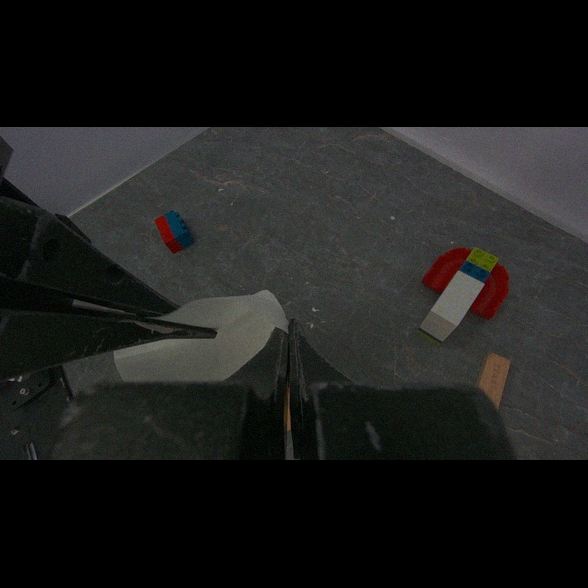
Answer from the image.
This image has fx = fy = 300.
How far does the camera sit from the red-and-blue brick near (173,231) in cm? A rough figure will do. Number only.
51
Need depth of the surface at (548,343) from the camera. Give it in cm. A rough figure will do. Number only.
37
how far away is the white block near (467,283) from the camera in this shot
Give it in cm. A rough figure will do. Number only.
34
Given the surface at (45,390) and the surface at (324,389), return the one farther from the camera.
surface at (45,390)
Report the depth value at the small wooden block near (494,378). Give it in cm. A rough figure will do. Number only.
35
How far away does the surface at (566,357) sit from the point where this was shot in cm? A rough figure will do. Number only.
36
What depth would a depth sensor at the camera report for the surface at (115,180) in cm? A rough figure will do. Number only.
70
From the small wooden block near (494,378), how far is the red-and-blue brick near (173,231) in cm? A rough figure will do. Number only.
51
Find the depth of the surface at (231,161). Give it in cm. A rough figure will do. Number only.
61
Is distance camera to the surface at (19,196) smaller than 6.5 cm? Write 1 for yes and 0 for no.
0
